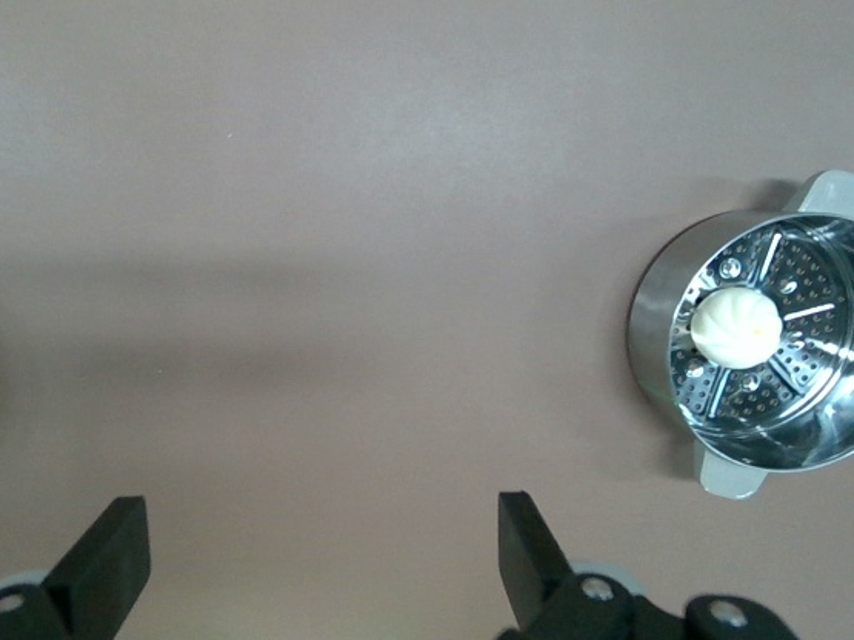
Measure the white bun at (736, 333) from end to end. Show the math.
Real span ≈ 7.6 cm
Opposite edges: (736, 288), (736, 368)
Apparent span = 368 − 288 = 80 px
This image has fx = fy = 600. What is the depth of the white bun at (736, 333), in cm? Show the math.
Distance from the camera = focal length × real span / apparent span = 600 × 7.6 / 80 = 57.0 cm
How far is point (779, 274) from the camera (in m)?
0.57
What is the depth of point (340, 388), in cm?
59.5
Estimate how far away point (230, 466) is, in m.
0.61
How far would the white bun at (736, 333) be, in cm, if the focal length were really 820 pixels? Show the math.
Distance from the camera = focal length × real span / apparent span = 820 × 7.6 / 80 = 77.9 cm
